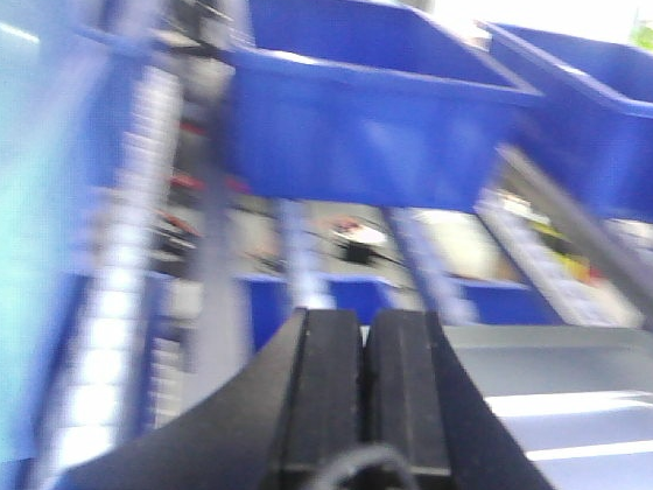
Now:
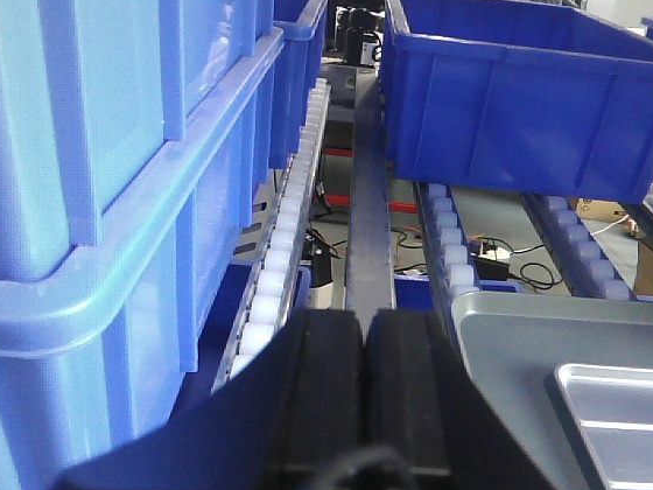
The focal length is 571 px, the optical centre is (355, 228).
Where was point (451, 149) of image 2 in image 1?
[300, 166]
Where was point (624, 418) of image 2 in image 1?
hidden
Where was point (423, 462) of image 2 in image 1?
on the gripper
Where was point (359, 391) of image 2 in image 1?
on the gripper
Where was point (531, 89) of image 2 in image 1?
[374, 109]
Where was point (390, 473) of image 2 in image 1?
on the gripper
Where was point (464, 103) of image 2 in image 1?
[311, 121]
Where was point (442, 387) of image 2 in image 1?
on the gripper
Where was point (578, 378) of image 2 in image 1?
hidden
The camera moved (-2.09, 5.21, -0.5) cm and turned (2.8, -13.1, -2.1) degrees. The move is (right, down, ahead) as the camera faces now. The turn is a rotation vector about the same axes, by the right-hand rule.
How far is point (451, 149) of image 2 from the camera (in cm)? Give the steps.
In image 1: (300, 166)
Lens distortion: small
Without the rotation = (300, 166) rotated by (-2.8, 13.1, 2.1) degrees = (433, 194)
Parallax in y = 194 - 149 = 45 px
Pixels from centre = 194 - 228 = -34 px
Depth = (focal length * move down - pixels from centre * move ahead) / parallax = (571 * 5.21 - (-34) * (-0.5)) / 45 = (2974.91 - 17) / 45 = 2957.91 / 45 = 65.7 cm
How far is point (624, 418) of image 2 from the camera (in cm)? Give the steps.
In image 1: hidden, so can't triangulate
Estimated depth ≈ 36.4 cm
